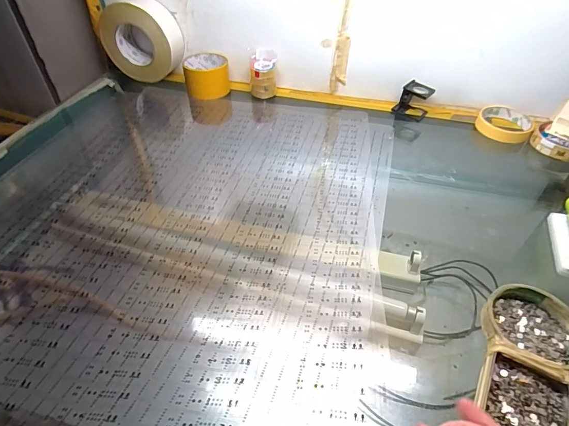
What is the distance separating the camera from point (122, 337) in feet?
1.07

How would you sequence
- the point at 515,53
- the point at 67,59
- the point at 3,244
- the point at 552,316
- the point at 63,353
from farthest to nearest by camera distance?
the point at 67,59, the point at 515,53, the point at 3,244, the point at 552,316, the point at 63,353

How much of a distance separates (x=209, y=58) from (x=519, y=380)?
69.6 cm

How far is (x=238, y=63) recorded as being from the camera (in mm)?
690

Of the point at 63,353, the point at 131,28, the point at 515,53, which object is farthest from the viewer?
the point at 131,28

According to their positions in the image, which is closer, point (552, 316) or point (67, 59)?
point (552, 316)

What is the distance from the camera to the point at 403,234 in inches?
26.18

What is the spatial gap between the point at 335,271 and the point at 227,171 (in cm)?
23.1

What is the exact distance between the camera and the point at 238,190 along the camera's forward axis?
1.578 ft

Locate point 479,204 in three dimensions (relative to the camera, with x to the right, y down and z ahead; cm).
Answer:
(41.1, -1.8, 74.0)

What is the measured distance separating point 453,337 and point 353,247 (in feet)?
0.83

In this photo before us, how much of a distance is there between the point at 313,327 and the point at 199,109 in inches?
19.15

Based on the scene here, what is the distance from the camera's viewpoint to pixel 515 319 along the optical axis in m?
0.35

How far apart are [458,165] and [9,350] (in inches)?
31.73

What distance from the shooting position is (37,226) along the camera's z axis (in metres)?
0.43

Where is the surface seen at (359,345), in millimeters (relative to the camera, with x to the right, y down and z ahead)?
(62, 109, 289)

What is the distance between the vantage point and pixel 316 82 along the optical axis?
67.6 centimetres

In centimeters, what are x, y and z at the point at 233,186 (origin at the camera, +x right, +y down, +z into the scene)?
(-7.1, -3.7, 48.6)

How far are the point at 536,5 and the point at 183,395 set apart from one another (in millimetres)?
706

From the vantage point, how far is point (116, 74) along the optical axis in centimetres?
74.5

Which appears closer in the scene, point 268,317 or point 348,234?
point 268,317

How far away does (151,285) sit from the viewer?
14.62 inches

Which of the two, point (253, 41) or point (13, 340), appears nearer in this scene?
point (13, 340)
